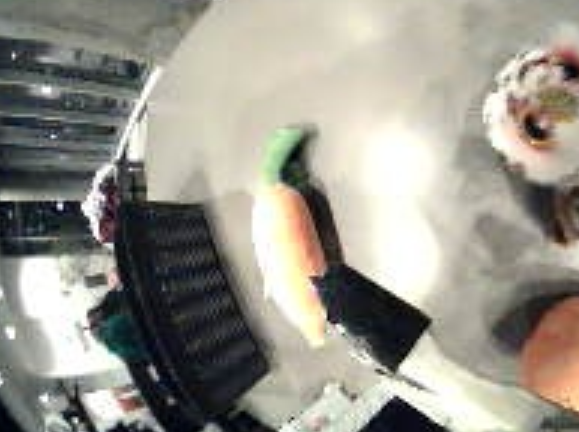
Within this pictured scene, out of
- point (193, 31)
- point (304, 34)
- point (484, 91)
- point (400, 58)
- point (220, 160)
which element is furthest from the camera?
point (193, 31)

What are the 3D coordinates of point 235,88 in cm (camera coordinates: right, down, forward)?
(-9.0, -18.6, 31.0)

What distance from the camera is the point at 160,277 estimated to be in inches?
12.12

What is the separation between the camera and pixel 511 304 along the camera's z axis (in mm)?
121

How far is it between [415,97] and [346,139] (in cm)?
7.5

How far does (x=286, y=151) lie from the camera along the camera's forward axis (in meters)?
0.213

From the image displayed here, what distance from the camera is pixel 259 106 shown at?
0.276 meters

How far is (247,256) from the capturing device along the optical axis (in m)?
0.330

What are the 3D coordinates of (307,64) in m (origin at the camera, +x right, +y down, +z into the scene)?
(0.013, -0.167, 0.217)

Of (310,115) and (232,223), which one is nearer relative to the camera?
(310,115)

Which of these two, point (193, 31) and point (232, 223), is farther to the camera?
point (193, 31)

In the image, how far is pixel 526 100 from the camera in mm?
59

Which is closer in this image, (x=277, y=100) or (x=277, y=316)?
(x=277, y=100)

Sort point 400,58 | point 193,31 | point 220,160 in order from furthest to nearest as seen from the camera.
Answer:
point 193,31 > point 220,160 > point 400,58

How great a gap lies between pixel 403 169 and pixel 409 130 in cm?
3.4

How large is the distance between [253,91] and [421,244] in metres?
0.276

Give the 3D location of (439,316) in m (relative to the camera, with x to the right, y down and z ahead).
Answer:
(0.121, 0.094, 0.164)

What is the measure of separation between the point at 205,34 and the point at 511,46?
528mm

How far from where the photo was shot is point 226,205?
13.82 inches

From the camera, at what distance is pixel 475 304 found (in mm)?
141

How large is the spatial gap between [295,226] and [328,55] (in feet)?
0.586

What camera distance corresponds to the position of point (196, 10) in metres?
1.010

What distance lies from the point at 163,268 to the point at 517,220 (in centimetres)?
40.3
